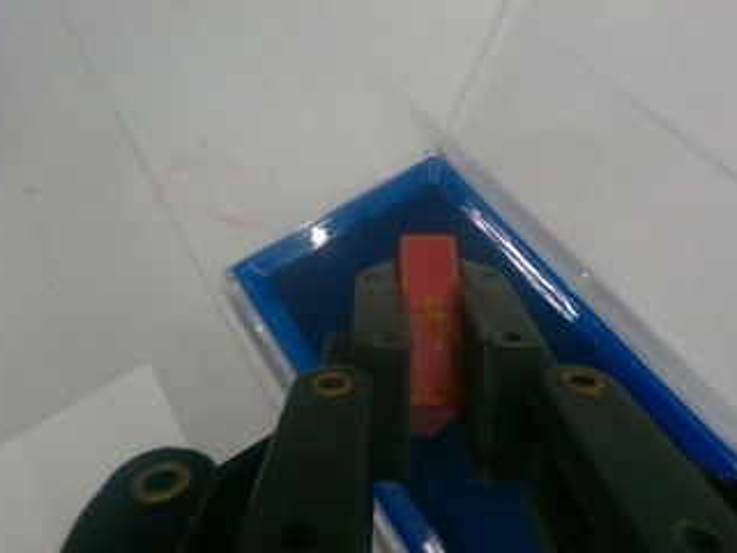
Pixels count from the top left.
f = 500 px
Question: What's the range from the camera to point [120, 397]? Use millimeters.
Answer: ~157mm

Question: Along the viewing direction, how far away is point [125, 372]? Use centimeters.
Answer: ~16.1cm

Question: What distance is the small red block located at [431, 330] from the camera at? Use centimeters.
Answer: ~9.2cm

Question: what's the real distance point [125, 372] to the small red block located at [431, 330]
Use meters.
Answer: ~0.114m

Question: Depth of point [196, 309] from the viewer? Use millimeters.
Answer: ~170mm

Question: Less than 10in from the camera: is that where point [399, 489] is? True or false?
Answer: true

